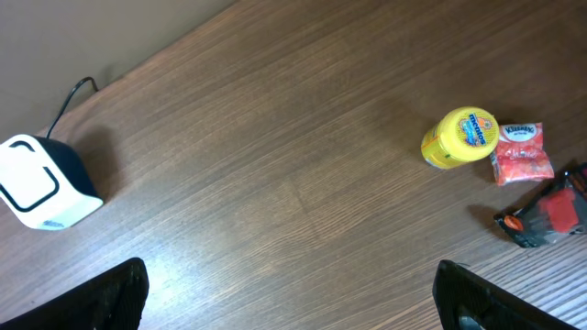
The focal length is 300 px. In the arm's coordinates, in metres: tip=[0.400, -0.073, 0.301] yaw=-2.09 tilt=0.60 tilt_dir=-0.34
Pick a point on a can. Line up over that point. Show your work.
Can: at (459, 141)
Where the gripper would land: (320, 227)
Offset right in the image ≈ 0.148 m
Offset up in the image ≈ 0.092 m
Image right, in the arm's axes = (cos(yaw), sin(yaw)) = (cos(-2.09), sin(-2.09)) = (-0.496, -0.868)
Image up, in the arm's axes = (-sin(yaw), cos(yaw)) = (0.868, -0.496)
Move = offset right × image right + offset up × image up = 0.148 × (-0.496, -0.868) + 0.092 × (0.868, -0.496) = (0.006, -0.174) m
Target = tip + move = (0.400, -0.073) + (0.006, -0.174) = (0.406, -0.247) m
Distance to move = √(0.006² + (-0.174)²) = 0.174 m
Lined up to begin with (within 0.02 m)? 0.174 ≥ 0.02, so no
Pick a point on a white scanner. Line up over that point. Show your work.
White scanner: at (48, 192)
Where the gripper would land: (320, 227)
Offset right in the image ≈ -0.363 m
Offset up in the image ≈ 0.046 m
Image right, in the arm's axes = (cos(yaw), sin(yaw)) = (cos(-2.09), sin(-2.09)) = (-0.496, -0.868)
Image up, in the arm's axes = (-sin(yaw), cos(yaw)) = (0.868, -0.496)
Move = offset right × image right + offset up × image up = -0.363 × (-0.496, -0.868) + 0.046 × (0.868, -0.496) = (0.220, 0.292) m
Target = tip + move = (0.400, -0.073) + (0.220, 0.292) = (0.620, 0.219) m
Distance to move = √(0.220² + 0.292²) = 0.366 m
Lined up to begin with (within 0.02 m)? 0.366 ≥ 0.02, so no
